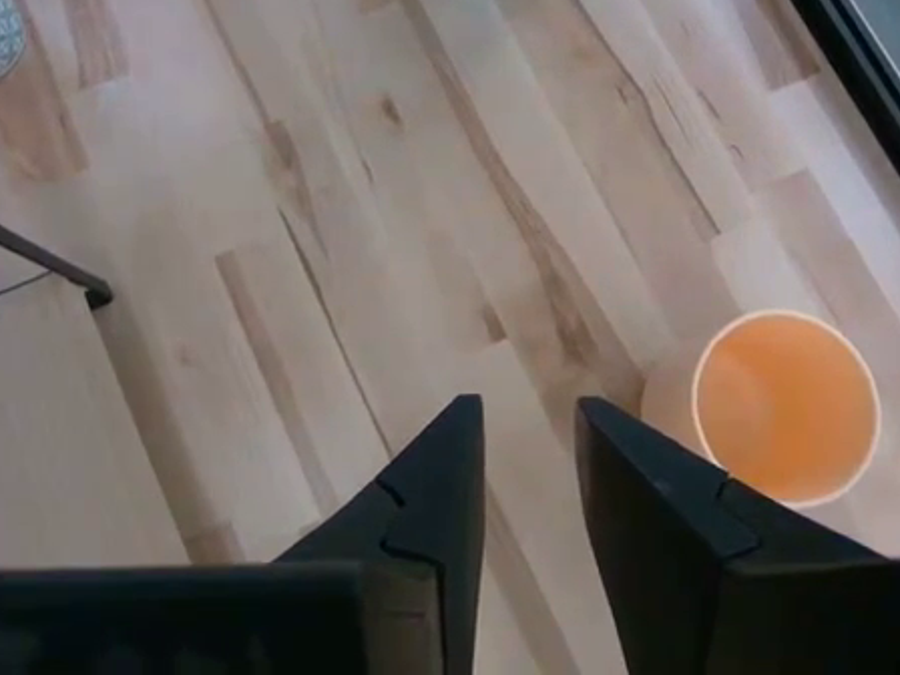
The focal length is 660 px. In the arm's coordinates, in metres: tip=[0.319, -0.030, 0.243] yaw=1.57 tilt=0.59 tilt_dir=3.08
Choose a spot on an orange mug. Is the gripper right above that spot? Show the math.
Orange mug: pixel (784, 404)
Spot straight below the gripper: (485, 452)
Gap right in the picture ≈ 0.158 m
Gap up in the picture ≈ 0.025 m
Picture right, in the arm's axes = (cos(yaw), sin(yaw)) = (cos(1.57), sin(1.57)) = (0.001, 1.000)
Picture up, in the arm's axes = (-sin(yaw), cos(yaw)) = (-1.000, 0.001)
Move = gap right * picture right + gap up * picture up = 0.158 * (0.001, 1.000) + 0.025 * (-1.000, 0.001) = (-0.025, 0.158) m
New position = tip + move = (0.319, -0.030) + (-0.025, 0.158) = (0.294, 0.128) m
Length of the move = sqrt((-0.025)^2 + 0.158^2) = 0.160 m
Lined up (within 0.02 m)? 0.160 >= 0.02, so no
